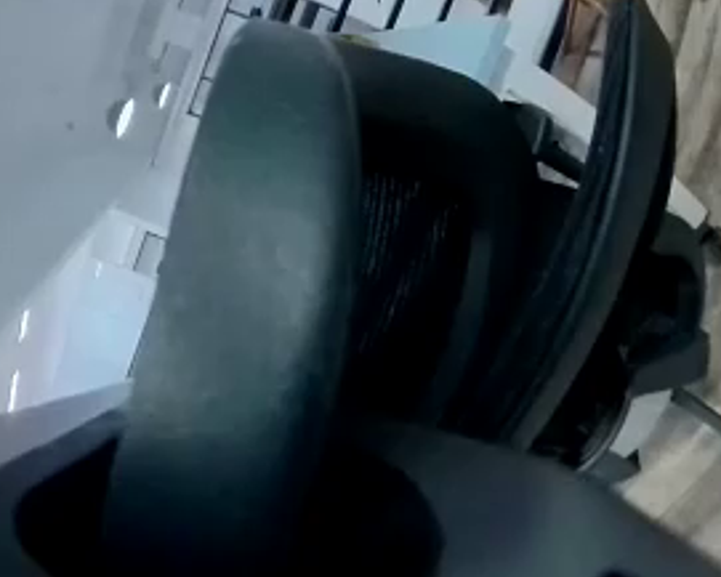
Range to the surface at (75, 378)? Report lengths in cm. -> Maybe 652.8 centimeters.
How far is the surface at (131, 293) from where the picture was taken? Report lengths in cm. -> Somewhere near 636.3 centimeters.
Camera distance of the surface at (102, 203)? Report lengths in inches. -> I'd estimate 197.1 inches.
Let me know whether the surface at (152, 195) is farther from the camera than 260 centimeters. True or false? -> True.
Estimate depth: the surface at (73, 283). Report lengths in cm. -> About 589.8 centimeters from the camera.
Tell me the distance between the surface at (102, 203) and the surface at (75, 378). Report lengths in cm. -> About 385.1 centimeters.
